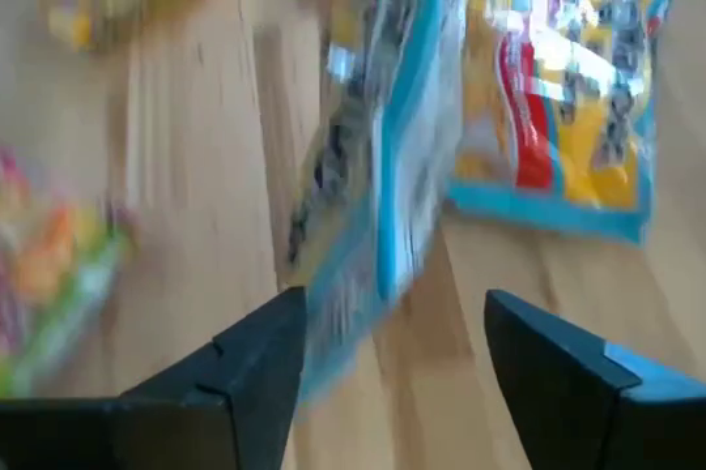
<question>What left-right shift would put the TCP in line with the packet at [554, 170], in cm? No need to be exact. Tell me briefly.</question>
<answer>Approximately 7 cm right.</answer>
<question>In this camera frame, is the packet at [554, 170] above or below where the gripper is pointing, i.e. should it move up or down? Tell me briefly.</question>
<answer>Should be up.</answer>
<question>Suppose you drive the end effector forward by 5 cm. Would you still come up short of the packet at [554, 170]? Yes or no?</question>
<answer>Yes.</answer>
